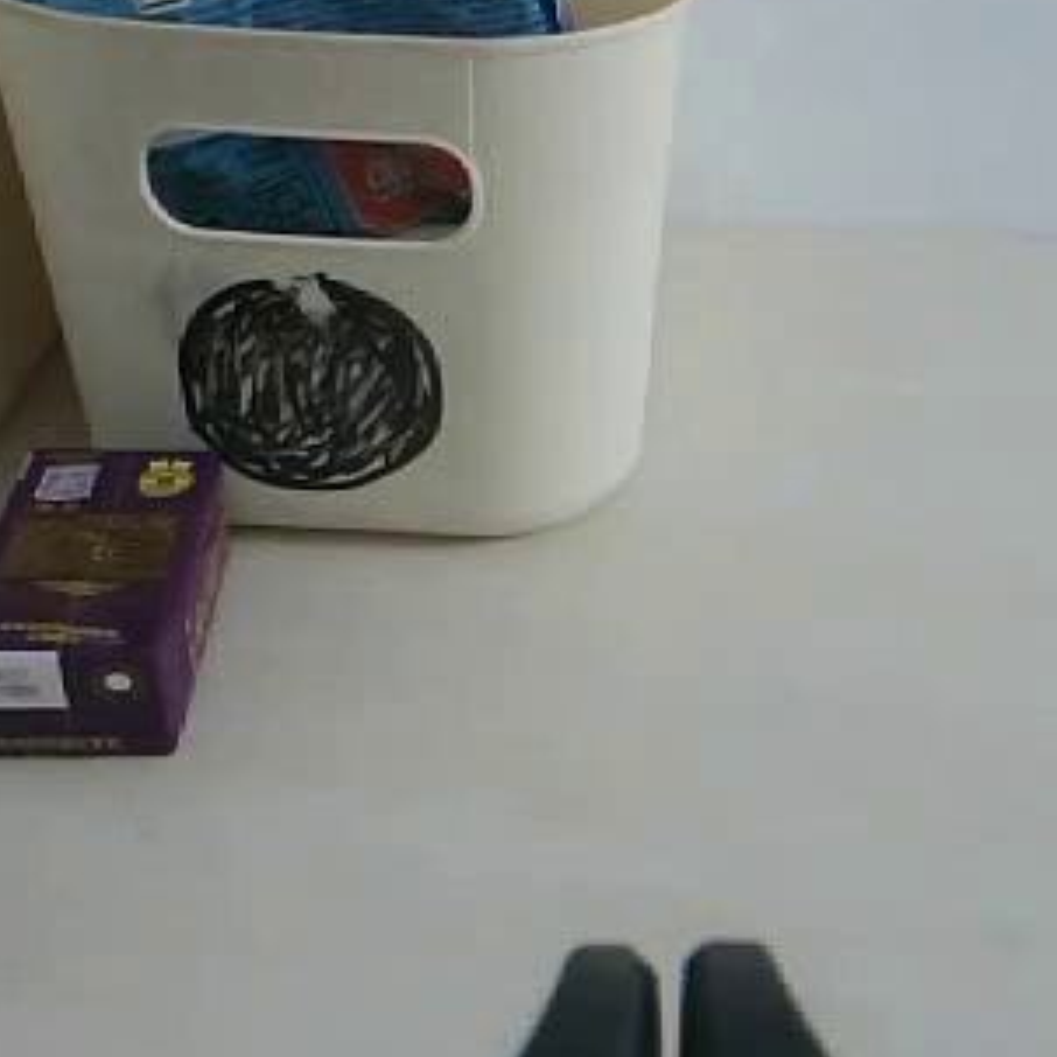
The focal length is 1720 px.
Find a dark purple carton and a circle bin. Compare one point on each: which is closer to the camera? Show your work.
Dark purple carton: pixel (75, 642), depth: about 38.4 cm
Circle bin: pixel (516, 316), depth: about 43.1 cm
Comparison: 38.4 < 43.1
Answer: dark purple carton
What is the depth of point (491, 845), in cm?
37.8
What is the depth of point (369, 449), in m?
0.452
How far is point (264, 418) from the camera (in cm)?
44.7
